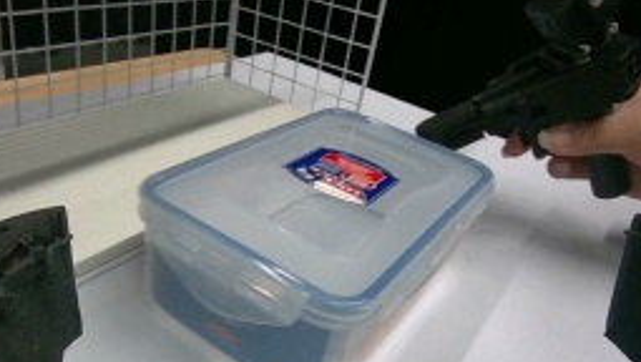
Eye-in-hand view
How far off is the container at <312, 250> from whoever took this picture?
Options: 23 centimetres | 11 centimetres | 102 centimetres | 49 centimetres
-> 23 centimetres
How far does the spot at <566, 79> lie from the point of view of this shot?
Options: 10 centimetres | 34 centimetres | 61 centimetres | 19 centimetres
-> 34 centimetres
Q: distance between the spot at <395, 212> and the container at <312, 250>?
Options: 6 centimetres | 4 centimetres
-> 6 centimetres
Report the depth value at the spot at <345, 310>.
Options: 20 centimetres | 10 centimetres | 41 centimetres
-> 20 centimetres
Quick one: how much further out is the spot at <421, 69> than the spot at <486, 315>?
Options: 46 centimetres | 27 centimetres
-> 46 centimetres
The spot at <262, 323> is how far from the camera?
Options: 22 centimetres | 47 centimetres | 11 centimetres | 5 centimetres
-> 22 centimetres
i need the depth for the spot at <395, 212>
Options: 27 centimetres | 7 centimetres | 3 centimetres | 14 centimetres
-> 27 centimetres
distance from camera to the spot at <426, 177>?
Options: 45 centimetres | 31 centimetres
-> 31 centimetres
